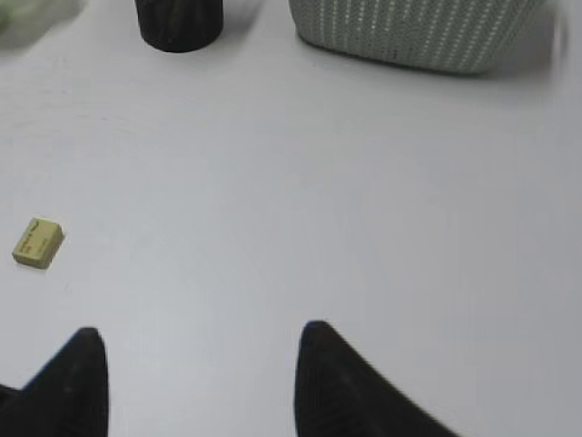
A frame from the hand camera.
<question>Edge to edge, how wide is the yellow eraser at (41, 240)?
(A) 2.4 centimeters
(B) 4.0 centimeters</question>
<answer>A</answer>
